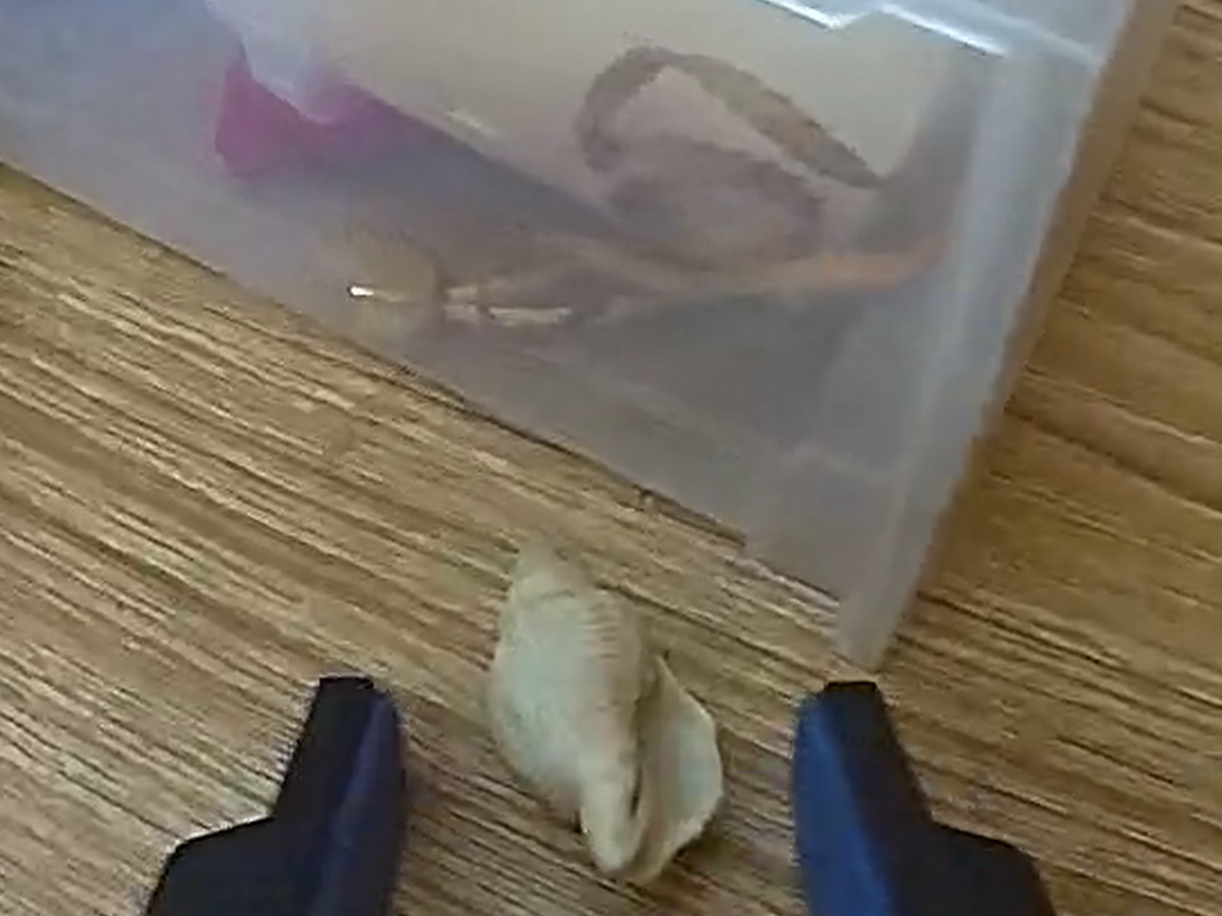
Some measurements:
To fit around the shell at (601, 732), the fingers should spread 16 mm.
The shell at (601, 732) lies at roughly 116 mm from the camera.
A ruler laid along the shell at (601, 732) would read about 27 mm.
